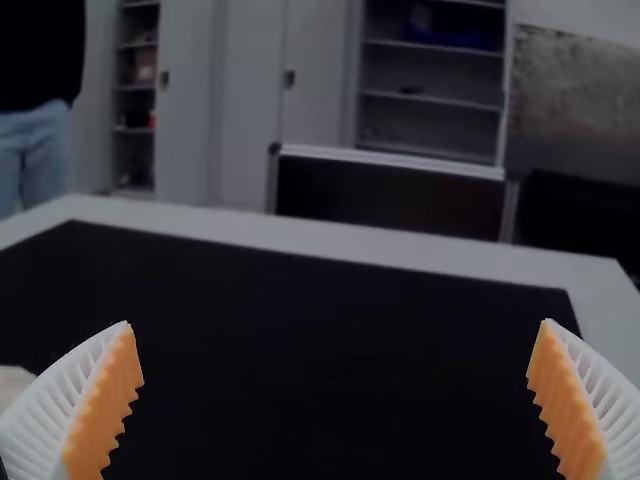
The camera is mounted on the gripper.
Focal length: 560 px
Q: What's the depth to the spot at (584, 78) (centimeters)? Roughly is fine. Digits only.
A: 342
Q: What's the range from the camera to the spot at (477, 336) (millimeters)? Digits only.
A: 685
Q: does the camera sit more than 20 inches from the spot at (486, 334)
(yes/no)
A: yes
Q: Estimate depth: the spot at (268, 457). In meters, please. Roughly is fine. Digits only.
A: 0.44
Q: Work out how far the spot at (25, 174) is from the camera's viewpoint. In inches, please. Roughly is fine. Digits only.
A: 68
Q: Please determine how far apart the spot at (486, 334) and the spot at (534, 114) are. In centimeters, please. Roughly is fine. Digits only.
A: 339
